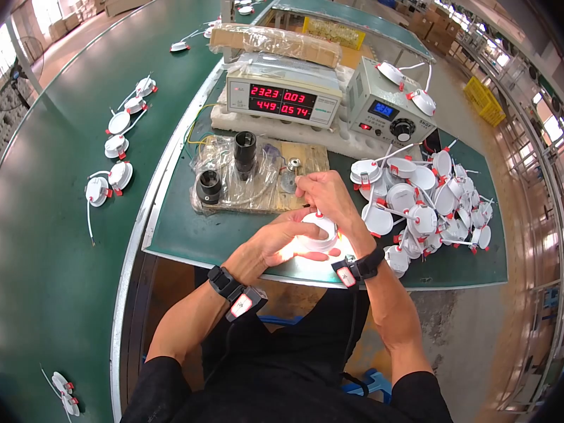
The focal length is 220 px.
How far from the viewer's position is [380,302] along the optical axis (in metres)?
0.305

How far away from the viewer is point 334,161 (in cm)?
48.4

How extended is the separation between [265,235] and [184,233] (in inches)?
6.70

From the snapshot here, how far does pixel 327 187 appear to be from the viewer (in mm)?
348

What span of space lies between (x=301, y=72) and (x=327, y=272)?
0.387 m

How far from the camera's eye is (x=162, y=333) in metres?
0.269

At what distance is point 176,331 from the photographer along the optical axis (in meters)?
0.275

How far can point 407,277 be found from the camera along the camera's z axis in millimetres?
420

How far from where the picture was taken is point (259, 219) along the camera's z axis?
41.6 centimetres

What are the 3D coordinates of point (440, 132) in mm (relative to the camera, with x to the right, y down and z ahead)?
(598, -292, 611)

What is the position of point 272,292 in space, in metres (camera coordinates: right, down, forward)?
(-0.048, 0.441, 1.121)

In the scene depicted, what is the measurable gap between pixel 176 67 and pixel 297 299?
1241mm

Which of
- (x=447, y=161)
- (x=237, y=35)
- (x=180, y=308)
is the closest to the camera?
(x=180, y=308)

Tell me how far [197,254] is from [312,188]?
23.6cm

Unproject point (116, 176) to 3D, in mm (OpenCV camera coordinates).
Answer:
(-380, -78, 387)

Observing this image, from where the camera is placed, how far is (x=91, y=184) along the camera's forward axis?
1.210 ft

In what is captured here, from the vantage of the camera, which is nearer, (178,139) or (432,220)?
(432,220)

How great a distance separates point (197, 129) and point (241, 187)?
8.28 inches

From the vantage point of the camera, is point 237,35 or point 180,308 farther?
point 237,35

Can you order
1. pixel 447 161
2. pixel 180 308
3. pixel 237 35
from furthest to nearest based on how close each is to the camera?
pixel 447 161
pixel 237 35
pixel 180 308

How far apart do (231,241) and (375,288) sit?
0.266m

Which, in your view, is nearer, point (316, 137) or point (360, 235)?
point (360, 235)

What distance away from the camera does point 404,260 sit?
390 millimetres
